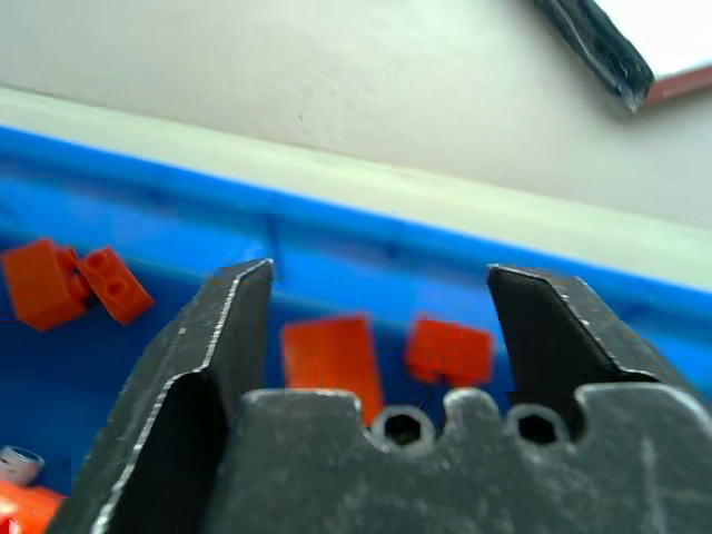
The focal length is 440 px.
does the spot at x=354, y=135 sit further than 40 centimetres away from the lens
no

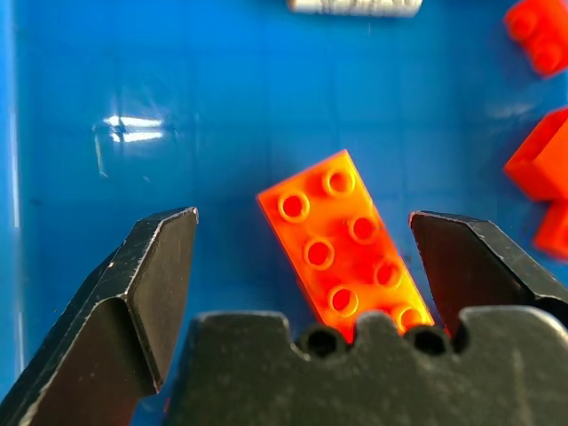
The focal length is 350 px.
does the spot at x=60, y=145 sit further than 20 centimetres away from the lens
no

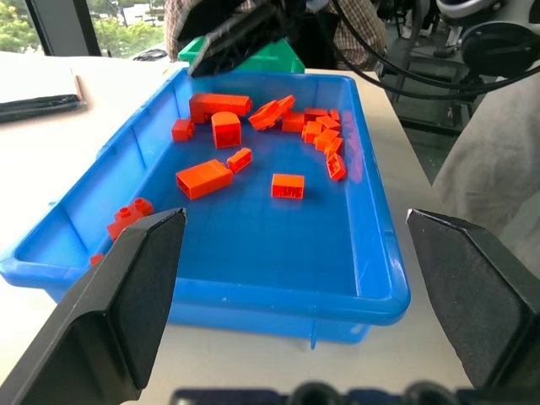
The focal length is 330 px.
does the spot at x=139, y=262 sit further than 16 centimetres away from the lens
no

